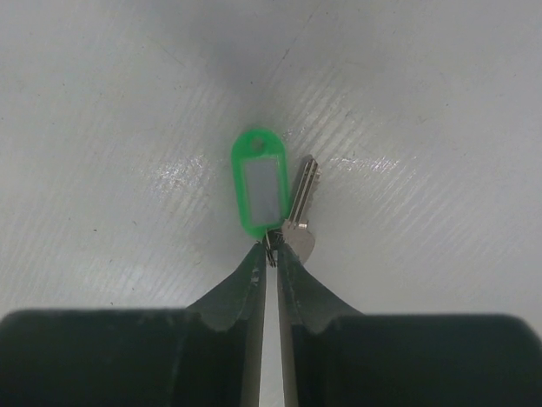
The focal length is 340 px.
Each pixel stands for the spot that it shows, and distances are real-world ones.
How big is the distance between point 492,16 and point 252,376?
14.7cm

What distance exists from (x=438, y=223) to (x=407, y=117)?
0.174ft

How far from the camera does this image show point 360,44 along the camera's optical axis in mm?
127

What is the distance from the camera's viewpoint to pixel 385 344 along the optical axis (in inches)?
1.22

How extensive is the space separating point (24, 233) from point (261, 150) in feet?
0.365

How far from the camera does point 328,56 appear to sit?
128 mm

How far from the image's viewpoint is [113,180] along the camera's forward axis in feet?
0.466

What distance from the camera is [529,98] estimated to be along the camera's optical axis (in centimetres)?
13.7

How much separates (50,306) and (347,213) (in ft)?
0.491

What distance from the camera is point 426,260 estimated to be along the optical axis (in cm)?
16.4

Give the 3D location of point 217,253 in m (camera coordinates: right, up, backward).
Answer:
(-0.025, -0.023, -0.157)

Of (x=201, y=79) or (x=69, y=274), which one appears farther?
(x=69, y=274)

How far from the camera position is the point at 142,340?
0.104 feet

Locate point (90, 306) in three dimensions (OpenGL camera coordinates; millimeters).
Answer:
(-88, -50, -165)

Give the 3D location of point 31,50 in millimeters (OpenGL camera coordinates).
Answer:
(-86, 55, -123)

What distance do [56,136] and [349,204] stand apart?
124mm

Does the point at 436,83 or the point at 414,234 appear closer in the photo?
the point at 436,83

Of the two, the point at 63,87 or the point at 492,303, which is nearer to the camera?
the point at 63,87

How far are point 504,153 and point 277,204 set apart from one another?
101 mm

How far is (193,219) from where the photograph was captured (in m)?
0.150

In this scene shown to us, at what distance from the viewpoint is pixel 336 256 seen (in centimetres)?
16.0
